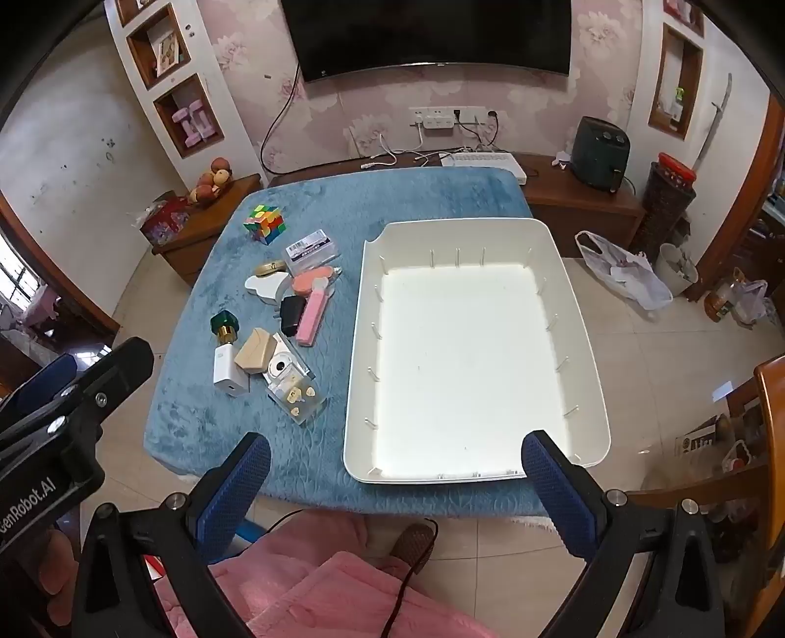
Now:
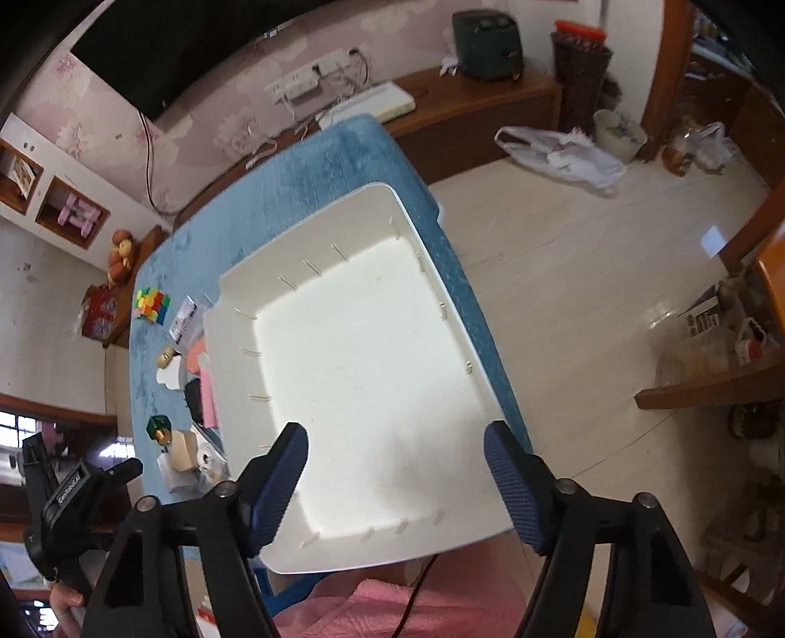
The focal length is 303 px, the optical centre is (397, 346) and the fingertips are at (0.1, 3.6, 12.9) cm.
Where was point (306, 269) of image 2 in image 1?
[451, 256]
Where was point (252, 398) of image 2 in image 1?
[371, 328]
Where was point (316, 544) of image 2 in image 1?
[379, 477]
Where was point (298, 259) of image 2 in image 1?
[452, 244]
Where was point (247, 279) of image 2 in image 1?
[403, 237]
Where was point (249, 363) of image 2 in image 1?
[375, 303]
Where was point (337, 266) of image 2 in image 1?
[473, 266]
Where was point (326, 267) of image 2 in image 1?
[464, 262]
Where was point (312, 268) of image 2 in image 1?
[456, 257]
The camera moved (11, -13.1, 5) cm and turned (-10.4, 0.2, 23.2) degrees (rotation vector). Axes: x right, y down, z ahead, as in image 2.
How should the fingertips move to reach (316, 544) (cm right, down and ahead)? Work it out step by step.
In image 1: (379, 477)
Lens distortion: too large to triangulate
Depth by eye: about 26.1 cm
Right of the camera: about -8.6 cm
Down from the camera: about 20.8 cm
Offset = (right, down, depth) - fingertips = (-8.6, 20.8, 26.1) - (0.1, 3.6, 12.9) = (-8.7, 17.2, 13.2) cm
Is that point where the fingertips would close? no
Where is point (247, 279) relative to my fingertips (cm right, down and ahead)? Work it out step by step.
In image 1: (403, 237)
Lens distortion: too large to triangulate
Depth by eye: about 30.6 cm
Right of the camera: about -16.9 cm
Down from the camera: about -7.6 cm
Offset = (right, down, depth) - fingertips = (-16.9, -7.6, 30.6) - (0.1, 3.6, 12.9) = (-17.0, -11.2, 17.7) cm
Is that point where the fingertips would close? no
